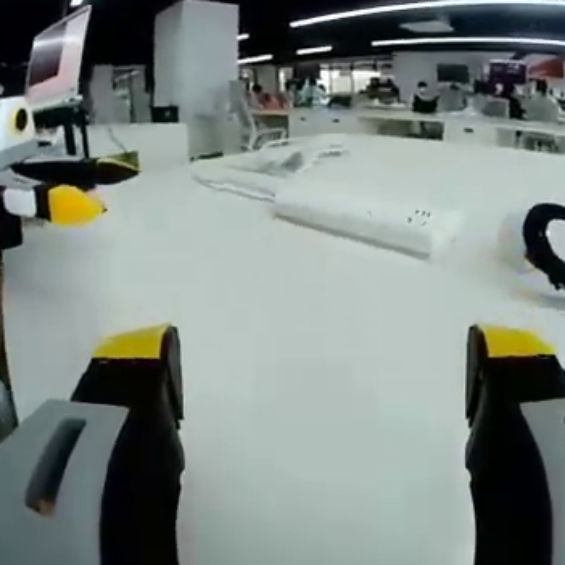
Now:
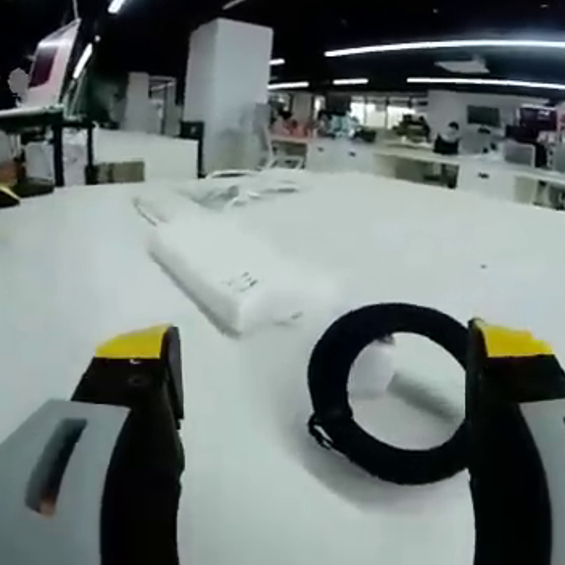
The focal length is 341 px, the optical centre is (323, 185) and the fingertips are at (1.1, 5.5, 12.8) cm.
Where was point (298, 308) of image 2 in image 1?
[452, 234]
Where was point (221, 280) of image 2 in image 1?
[395, 222]
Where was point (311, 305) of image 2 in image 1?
[458, 232]
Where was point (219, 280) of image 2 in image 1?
[393, 222]
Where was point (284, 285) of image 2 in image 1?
[439, 218]
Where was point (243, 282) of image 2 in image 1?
[421, 217]
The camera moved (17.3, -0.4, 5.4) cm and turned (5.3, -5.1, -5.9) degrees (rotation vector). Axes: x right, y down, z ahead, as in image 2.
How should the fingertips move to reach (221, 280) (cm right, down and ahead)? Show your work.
Same point in image 1: (395, 222)
Lens distortion: small
With the camera's turn undone = (395, 222) rotated by (-5.3, 5.1, 5.9) degrees = (423, 265)
Shift in x = 423 − 221 = 202 px
Pixels from centre = 423 − 323 = 100 px
Depth = (focal length × move right − pixels from centre × move ahead) / shift = (341 × 17.3 − 100 × 5.4) / 202 = (5899.3 − 540) / 202 = 5359.3 / 202 = 26.5 cm
Right of the camera ≈ -8.5 cm
Down from the camera ≈ 7.9 cm
From the fingertips = (right, down, depth) − fingertips = (-8.5, 7.9, 26.5) − (1.1, 5.5, 12.8) = (-9.6, 2.4, 13.7) cm
Between the fingers? no
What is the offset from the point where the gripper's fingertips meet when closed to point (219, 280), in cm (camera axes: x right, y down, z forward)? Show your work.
Same point in image 1: (393, 222)
Lens distortion: small
With the camera's turn undone = (393, 222) rotated by (-5.3, 5.1, 5.9) degrees = (421, 264)
Shift in x = 421 − 219 = 202 px
Pixels from centre = 421 − 323 = 98 px
Depth = (focal length × move right − pixels from centre × move ahead) / shift = (341 × 17.3 − 98 × 5.4) / 202 = (5899.3 − 529.2) / 202 = 5370.1 / 202 = 26.6 cm
Right of the camera ≈ -8.6 cm
Down from the camera ≈ 7.9 cm
From the fingertips = (right, down, depth) − fingertips = (-8.6, 7.9, 26.6) − (1.1, 5.5, 12.8) = (-9.7, 2.4, 13.8) cm
Between the fingers? no
